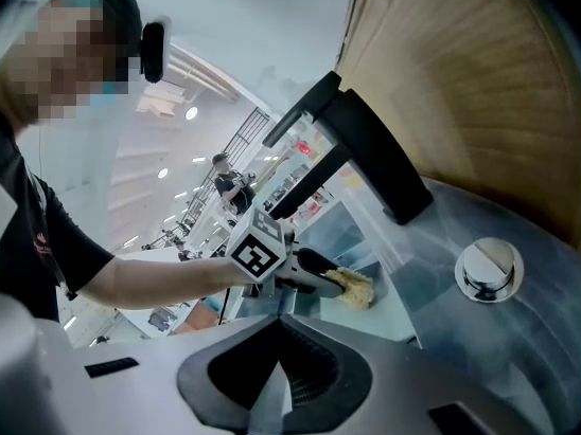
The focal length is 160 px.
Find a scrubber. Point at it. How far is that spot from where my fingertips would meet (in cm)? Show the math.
Where the fingertips would meet: at (272, 312), depth ≈ 10.7 cm
Scrubber: at (356, 286), depth ≈ 24.5 cm
Ahead = object depth − fingertip depth = 24.5 − 10.7 = 13.8 cm
Right of the fingertips ≈ 13.0 cm
Down from the fingertips ≈ 2.8 cm
Total distance = √(ahead² + right² + down²) = √(13.8² + 13.0² + 2.8²) = 19.2 cm
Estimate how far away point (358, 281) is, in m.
0.258
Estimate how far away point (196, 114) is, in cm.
437.5
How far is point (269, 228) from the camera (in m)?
0.222
